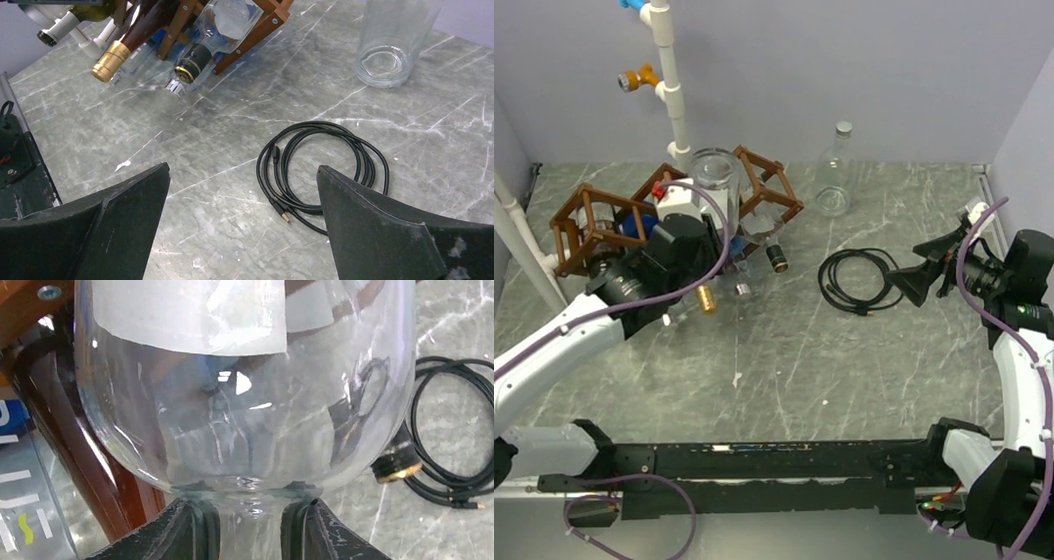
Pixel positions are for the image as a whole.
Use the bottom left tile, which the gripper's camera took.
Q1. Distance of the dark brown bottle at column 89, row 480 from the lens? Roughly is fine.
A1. 208 mm

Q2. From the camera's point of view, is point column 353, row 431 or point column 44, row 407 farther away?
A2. point column 44, row 407

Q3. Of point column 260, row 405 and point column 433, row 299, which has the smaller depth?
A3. point column 260, row 405

